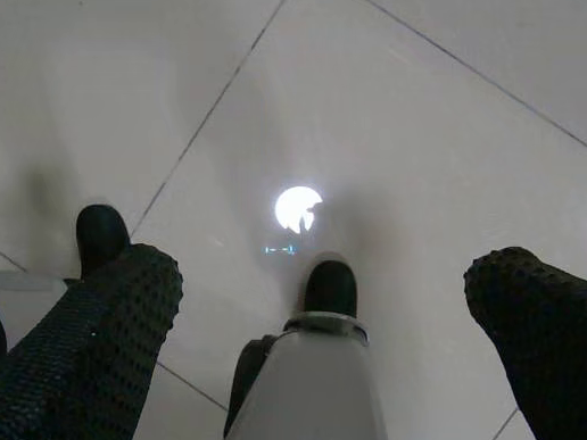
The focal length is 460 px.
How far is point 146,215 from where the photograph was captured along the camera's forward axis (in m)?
0.628

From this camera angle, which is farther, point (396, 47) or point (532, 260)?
point (396, 47)

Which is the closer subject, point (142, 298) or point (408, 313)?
point (142, 298)

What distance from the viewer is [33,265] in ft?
2.074

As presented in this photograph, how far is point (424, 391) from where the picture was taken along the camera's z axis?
0.616 metres

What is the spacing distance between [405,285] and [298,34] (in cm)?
36.3

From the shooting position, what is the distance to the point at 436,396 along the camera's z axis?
24.25 inches

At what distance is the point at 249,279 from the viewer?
0.623 metres

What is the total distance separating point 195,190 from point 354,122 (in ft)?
0.764

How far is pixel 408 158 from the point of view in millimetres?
607

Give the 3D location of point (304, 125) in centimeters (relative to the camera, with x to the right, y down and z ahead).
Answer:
(1.4, -12.6, 61.5)

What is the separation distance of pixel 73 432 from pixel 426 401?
63.4cm

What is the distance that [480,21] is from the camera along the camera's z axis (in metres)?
0.592

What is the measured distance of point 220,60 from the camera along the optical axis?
61.2 cm

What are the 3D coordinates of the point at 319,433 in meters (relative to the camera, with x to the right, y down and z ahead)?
(0.009, 0.072, 0.153)

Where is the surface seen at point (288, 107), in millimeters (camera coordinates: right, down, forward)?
(-7, -150, 613)

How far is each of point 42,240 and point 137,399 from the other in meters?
0.641

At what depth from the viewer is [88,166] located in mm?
630

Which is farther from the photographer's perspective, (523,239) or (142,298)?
(523,239)

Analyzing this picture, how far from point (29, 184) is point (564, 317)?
0.698 m

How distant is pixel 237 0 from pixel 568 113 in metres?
0.457
